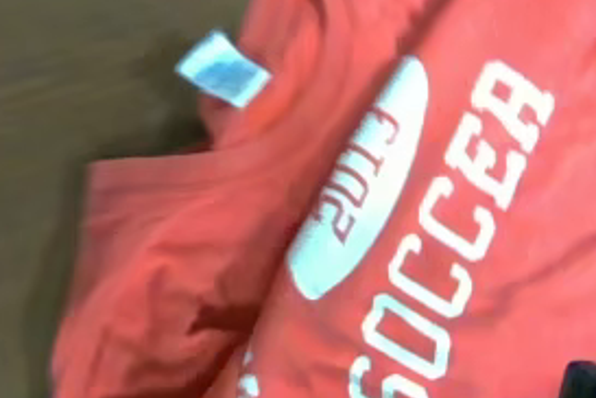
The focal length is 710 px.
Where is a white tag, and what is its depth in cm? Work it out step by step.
Position in the image: (217, 66)
Opposite edges: (195, 47), (253, 97)
Span in the image = sqrt((253 - 195)^2 + (97 - 47)^2) = 77 px
Physical span ≈ 4.1 cm
Depth = focal length * physical span / span in the image = 710 * 4.1 / 77 = 37.8 cm
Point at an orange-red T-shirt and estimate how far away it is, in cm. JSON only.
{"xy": [559, 162], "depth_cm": 41.9}
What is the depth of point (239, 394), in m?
0.319
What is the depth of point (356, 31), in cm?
40.9
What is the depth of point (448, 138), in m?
0.405
